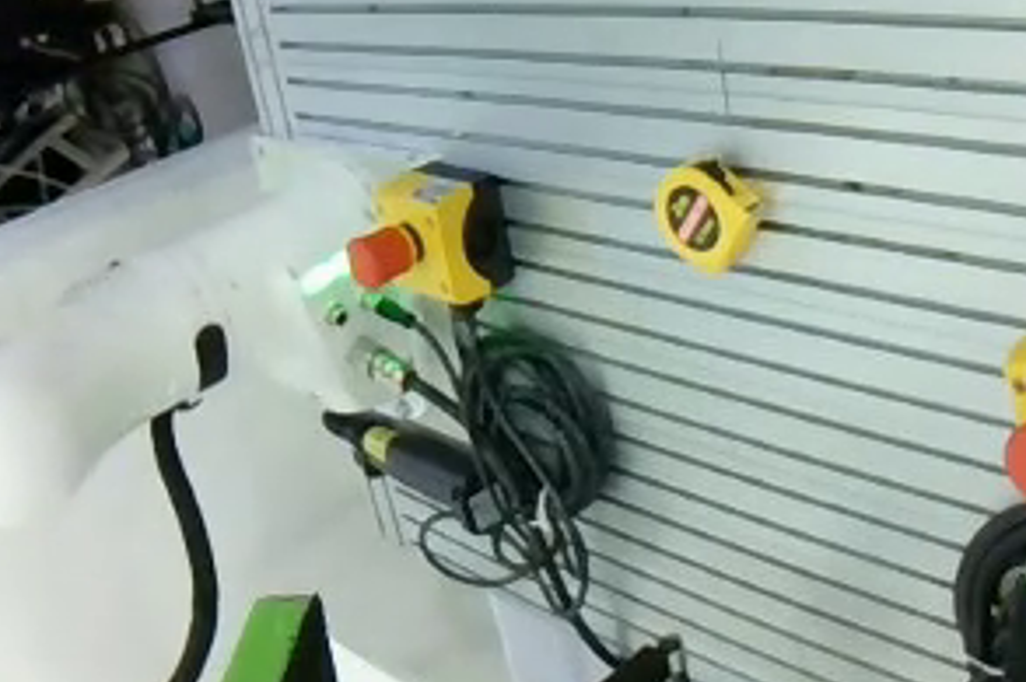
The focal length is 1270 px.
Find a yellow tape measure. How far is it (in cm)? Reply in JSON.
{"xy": [709, 208], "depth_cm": 71.1}
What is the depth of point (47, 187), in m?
3.391
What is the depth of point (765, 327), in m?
0.745
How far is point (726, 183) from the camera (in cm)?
69.5
